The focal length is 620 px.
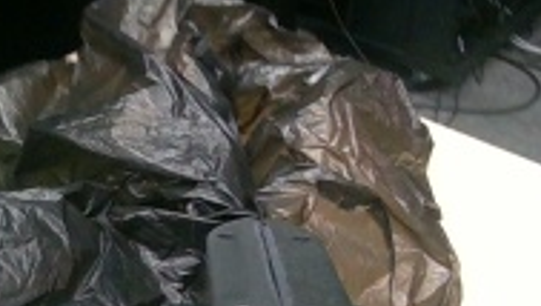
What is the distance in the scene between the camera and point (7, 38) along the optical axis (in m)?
1.23

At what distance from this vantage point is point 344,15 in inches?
68.20

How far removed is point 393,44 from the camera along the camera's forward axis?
1.74m

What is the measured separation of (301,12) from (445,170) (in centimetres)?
130.2

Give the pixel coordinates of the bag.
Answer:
(164,150)

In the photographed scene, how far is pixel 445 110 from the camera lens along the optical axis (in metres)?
1.78

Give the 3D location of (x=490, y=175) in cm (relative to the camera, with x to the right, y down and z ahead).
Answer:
(17.2, 2.0, 51.6)

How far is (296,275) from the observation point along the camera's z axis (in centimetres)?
9.3

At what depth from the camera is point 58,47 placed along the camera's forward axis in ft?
4.34

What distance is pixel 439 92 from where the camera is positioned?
184.3cm

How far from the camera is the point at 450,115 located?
1.76 m

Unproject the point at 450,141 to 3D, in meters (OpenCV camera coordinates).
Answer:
(0.151, -0.008, 0.553)

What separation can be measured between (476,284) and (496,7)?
5.181ft
